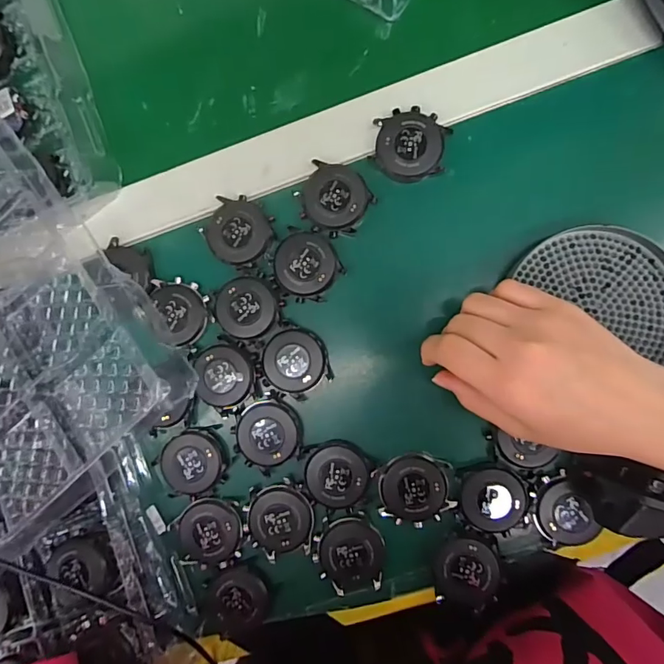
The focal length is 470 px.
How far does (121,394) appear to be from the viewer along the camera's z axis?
27.9 cm

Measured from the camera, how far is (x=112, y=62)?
1.130 feet

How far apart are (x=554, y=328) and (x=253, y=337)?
18.9cm

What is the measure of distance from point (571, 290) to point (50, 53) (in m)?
0.398

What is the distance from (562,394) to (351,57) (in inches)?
10.59

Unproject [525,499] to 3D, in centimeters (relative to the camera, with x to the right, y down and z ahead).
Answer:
(12.5, 10.9, 30.6)

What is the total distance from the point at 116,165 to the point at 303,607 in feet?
1.115

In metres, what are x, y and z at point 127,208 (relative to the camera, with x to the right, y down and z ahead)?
(-0.147, -0.089, 0.339)

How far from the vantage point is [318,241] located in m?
0.323

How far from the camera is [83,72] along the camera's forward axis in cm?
34.1

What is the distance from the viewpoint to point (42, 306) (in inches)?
11.72

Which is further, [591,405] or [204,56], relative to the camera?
[204,56]

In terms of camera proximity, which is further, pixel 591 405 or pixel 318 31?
pixel 318 31

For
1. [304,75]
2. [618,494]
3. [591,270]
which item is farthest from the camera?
[304,75]

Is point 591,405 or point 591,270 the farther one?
point 591,270

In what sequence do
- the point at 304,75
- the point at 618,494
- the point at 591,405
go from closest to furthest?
the point at 591,405 → the point at 618,494 → the point at 304,75

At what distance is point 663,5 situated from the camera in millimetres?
292

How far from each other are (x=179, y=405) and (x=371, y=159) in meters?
0.216

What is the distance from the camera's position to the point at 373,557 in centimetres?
31.5

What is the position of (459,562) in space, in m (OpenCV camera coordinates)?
(0.083, 0.151, 0.308)

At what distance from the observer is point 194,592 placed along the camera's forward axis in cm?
32.8

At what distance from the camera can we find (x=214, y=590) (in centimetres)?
32.6

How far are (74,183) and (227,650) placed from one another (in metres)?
0.351
